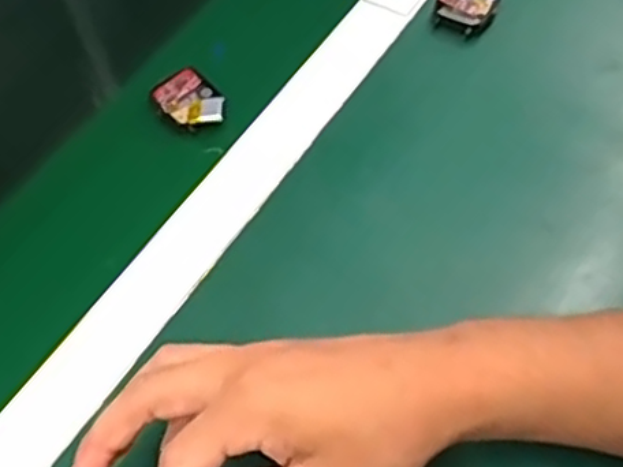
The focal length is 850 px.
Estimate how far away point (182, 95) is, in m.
0.54
